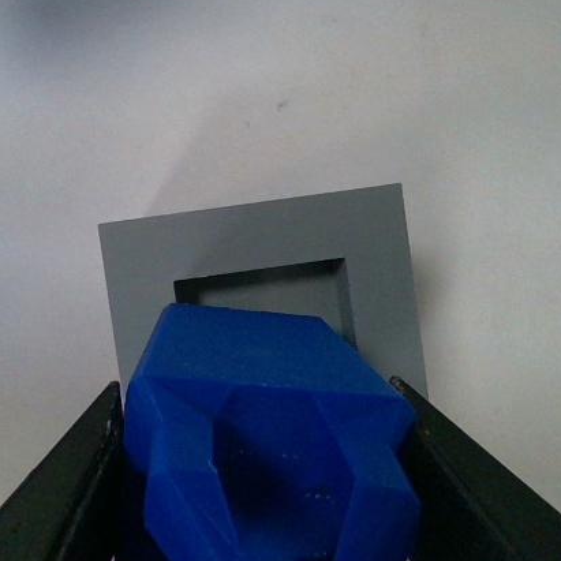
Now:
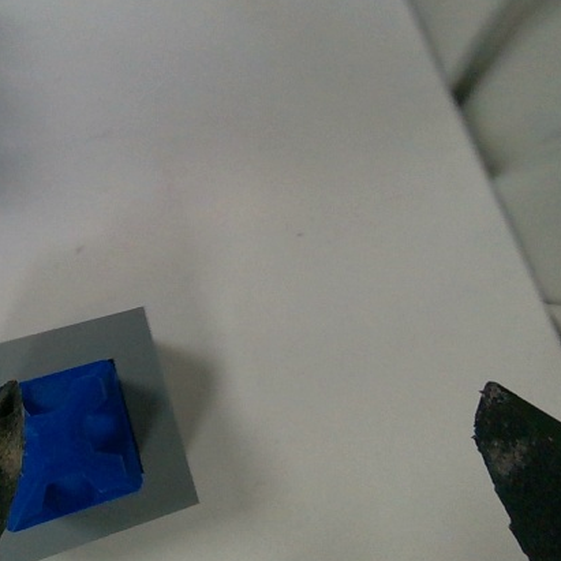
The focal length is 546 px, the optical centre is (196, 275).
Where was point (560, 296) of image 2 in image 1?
out of view
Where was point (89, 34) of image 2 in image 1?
out of view
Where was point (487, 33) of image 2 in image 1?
out of view
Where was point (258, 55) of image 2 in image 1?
out of view
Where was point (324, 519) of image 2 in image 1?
hidden
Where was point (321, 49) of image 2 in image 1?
out of view
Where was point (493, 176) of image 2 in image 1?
out of view
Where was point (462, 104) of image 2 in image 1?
out of view
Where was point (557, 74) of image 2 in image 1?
out of view
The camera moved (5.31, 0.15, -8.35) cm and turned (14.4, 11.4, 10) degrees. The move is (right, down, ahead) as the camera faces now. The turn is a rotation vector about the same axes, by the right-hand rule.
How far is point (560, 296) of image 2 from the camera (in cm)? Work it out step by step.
Match in image 1: out of view, so can't triangulate
Depth ~ 38.8 cm
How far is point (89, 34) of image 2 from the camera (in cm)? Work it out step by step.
Match in image 1: out of view, so can't triangulate
Depth ~ 38.7 cm
